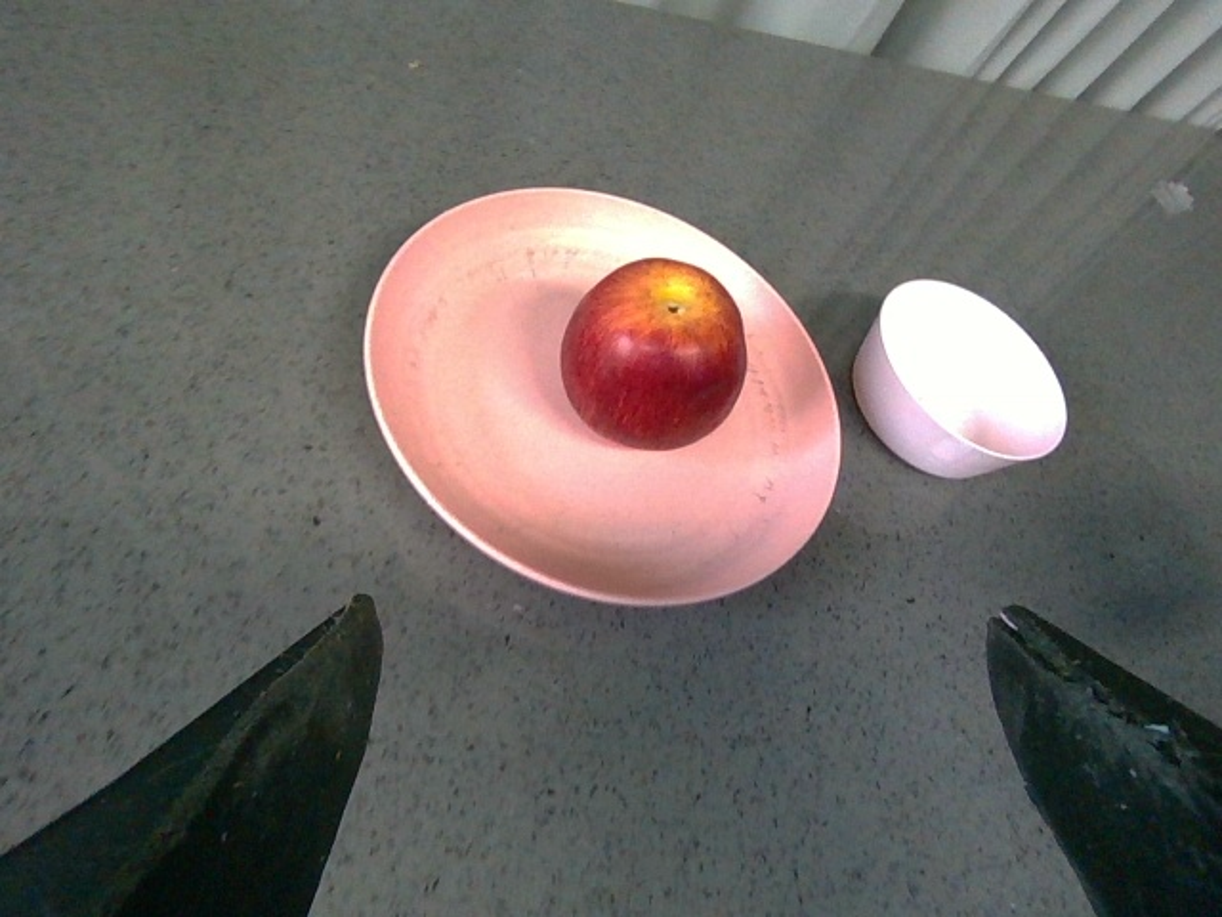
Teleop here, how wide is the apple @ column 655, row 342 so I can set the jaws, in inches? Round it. 3 inches
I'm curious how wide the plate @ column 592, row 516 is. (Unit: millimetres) 216 millimetres
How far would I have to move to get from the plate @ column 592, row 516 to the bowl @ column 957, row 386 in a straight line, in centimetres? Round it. 26 centimetres
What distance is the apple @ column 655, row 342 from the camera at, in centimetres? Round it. 30 centimetres
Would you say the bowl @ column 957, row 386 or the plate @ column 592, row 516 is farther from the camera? the bowl
